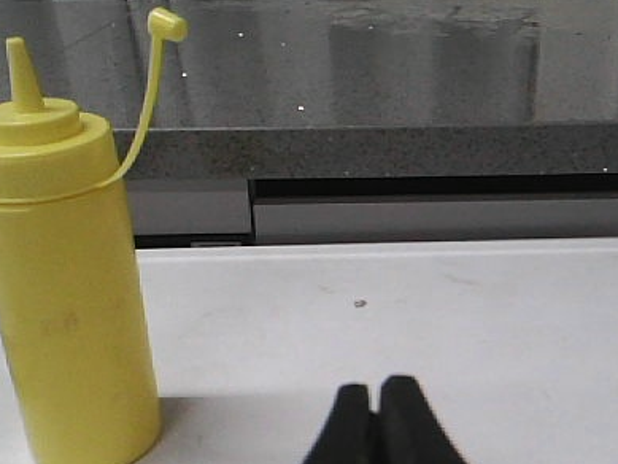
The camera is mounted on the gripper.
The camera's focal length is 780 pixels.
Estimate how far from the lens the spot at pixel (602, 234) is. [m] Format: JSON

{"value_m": 0.593}

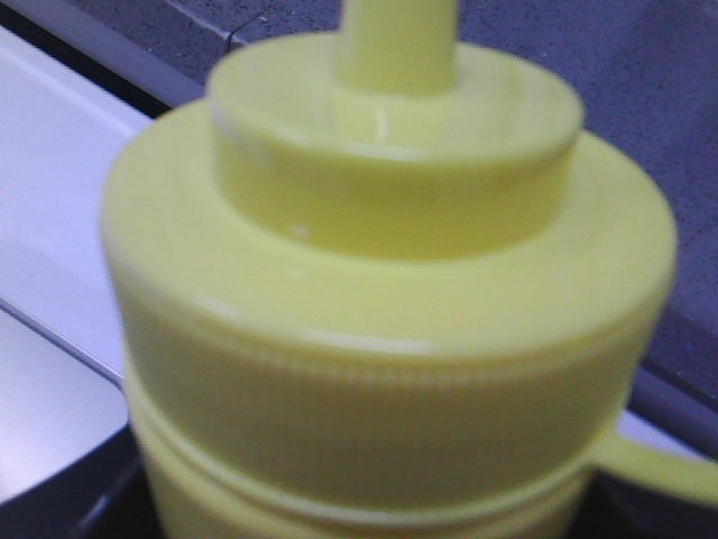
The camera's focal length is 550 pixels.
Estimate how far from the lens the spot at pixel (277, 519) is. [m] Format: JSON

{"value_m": 0.068}

